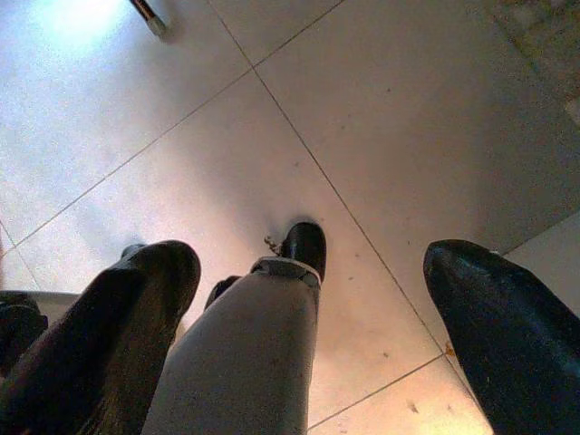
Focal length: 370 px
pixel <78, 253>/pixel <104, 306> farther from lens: Pixel <78, 253>.
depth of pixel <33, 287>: 27.4 inches.
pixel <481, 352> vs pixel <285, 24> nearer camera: Pixel <481, 352>.
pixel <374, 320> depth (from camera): 24.2 inches.
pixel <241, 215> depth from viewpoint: 24.8 inches.
